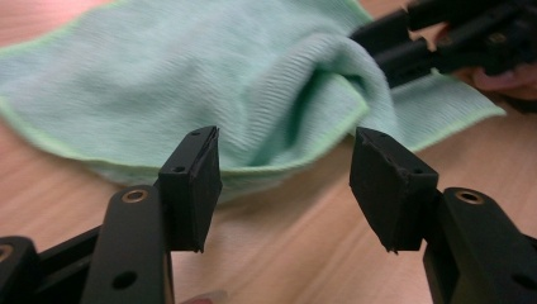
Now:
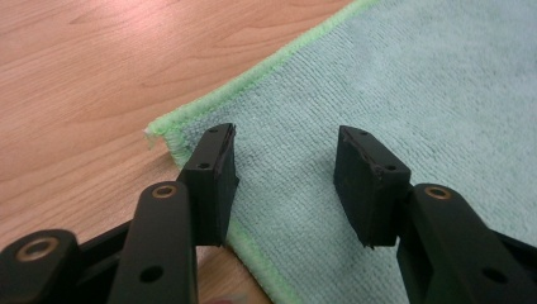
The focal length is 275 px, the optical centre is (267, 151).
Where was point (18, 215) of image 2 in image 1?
out of view
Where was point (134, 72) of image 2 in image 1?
out of view
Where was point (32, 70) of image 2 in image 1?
out of view
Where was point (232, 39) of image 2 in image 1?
out of view
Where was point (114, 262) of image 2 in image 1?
on the gripper
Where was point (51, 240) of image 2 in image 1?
on the gripper
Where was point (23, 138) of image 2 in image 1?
out of view
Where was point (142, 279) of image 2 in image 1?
on the gripper
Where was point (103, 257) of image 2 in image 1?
on the gripper
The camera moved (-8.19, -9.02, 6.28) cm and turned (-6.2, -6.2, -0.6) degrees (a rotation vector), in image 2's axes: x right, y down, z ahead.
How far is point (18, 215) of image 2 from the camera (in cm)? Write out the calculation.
Match in image 1: out of view, so can't triangulate
Depth ≈ 9.7 cm
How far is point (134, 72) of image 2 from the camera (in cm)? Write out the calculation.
Match in image 1: out of view, so can't triangulate
Depth ≈ 12.6 cm
